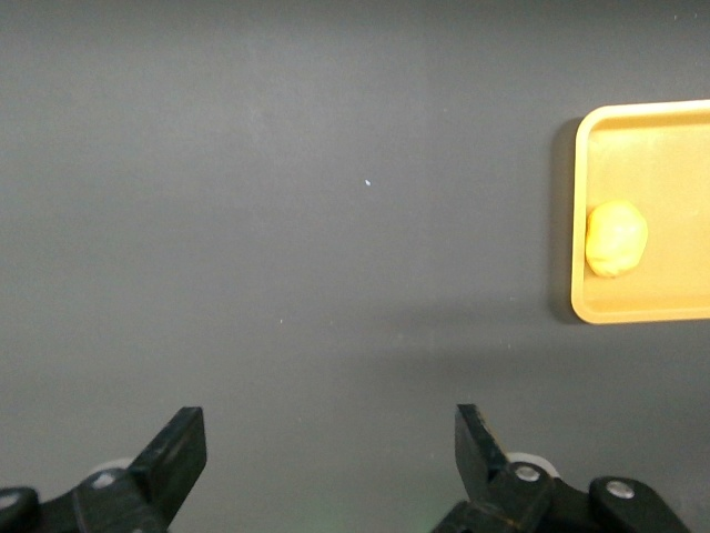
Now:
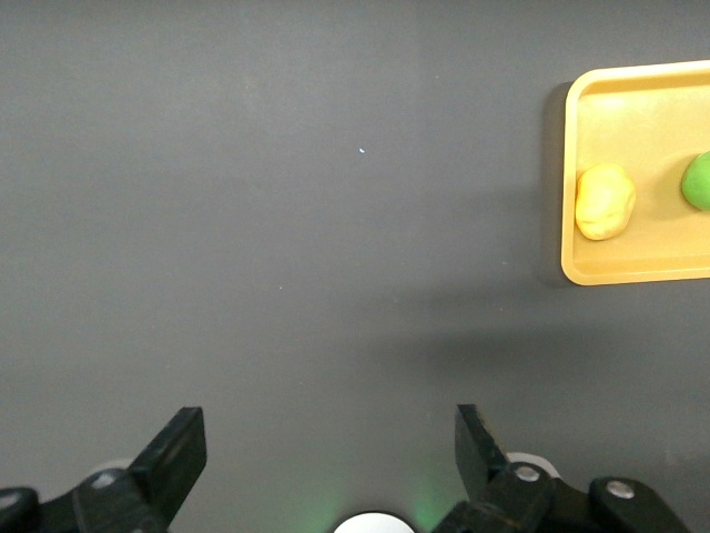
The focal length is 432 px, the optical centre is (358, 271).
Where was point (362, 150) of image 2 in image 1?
[368, 182]
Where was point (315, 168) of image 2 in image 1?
[320, 199]
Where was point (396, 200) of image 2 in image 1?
[402, 233]
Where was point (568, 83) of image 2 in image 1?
[578, 119]
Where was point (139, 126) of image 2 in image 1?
[141, 153]
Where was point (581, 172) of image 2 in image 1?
[592, 208]
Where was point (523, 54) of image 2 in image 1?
[532, 90]
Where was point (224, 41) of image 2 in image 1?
[230, 71]
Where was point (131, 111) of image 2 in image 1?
[133, 139]
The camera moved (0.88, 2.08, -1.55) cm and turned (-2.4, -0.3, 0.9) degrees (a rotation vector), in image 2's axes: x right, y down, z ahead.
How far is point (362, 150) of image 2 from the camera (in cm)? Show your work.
Same point in image 1: (368, 182)
Lens distortion: small
With the camera's turn undone = (368, 182) rotated by (2.4, 0.3, -0.9) degrees = (369, 163)
Parallax in y = 163 − 150 = 13 px
Pixels from centre = 163 − 271 = -108 px
Depth = (focal length × move down − pixels from centre × move ahead) / parallax = (432 × 2.08 − (-108) × (-1.55)) / 13 = (898.56 − 167.4) / 13 = 731.16 / 13 = 56.2 cm
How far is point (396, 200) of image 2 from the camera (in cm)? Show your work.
Same point in image 1: (402, 233)
Lens distortion: small
With the camera's turn undone = (402, 233) rotated by (2.4, 0.3, -0.9) degrees = (404, 214)
Parallax in y = 214 − 200 = 14 px
Pixels from centre = 214 − 271 = -57 px
Depth = (focal length × move down − pixels from centre × move ahead) / parallax = (432 × 2.08 − (-57) × (-1.55)) / 14 = (898.56 − 88.35) / 14 = 810.21 / 14 = 57.9 cm
